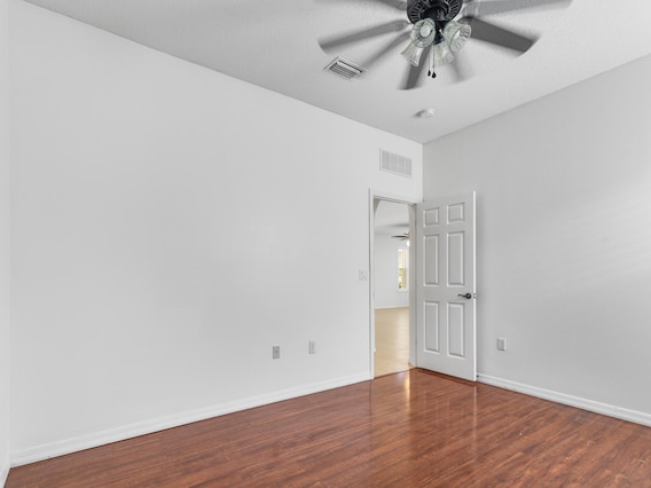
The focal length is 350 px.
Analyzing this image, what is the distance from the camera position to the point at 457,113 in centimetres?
396

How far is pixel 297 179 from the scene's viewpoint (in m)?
3.67

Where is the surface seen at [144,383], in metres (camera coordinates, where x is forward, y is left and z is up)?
(2.74, 1.38, -1.07)

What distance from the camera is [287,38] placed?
273 centimetres

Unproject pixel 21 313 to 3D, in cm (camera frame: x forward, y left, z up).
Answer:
(232, 196, -45)

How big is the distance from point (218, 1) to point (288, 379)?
318 cm

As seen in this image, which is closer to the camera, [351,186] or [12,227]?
[12,227]

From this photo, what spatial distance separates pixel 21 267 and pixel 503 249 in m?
4.29

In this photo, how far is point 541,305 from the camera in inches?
141

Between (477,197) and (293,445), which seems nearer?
(293,445)

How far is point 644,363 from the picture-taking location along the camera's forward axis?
114 inches

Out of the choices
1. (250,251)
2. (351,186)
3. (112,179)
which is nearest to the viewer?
(112,179)

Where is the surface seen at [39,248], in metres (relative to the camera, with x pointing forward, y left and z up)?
(2.39, 1.90, -0.03)

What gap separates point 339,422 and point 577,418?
204 cm

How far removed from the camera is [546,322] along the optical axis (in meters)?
3.54

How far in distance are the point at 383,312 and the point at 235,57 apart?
352 inches

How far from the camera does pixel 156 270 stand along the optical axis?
2828 millimetres

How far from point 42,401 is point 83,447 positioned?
1.39 ft

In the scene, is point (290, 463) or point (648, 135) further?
point (648, 135)

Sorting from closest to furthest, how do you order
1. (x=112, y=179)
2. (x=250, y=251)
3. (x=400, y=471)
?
1. (x=400, y=471)
2. (x=112, y=179)
3. (x=250, y=251)

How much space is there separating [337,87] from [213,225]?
1766mm

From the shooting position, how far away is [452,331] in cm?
424

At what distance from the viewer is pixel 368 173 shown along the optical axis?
4277 mm
